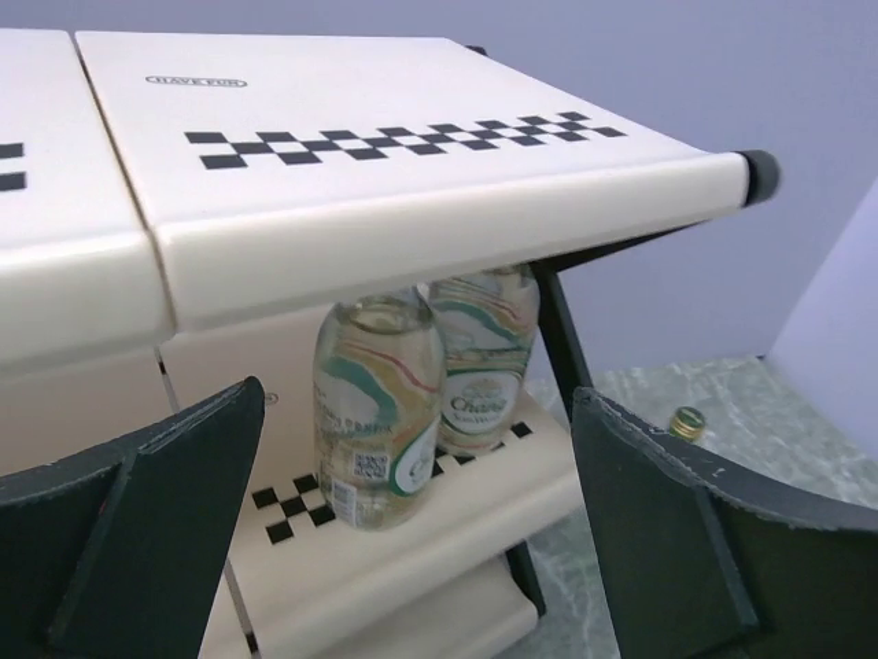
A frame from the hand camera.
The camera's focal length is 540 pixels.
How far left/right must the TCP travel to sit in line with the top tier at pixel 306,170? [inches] 1.4 inches to the left
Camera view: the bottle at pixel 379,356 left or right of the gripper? left
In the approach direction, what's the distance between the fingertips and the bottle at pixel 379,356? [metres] 0.059 metres
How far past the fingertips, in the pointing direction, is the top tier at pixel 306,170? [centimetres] 6.4 centimetres
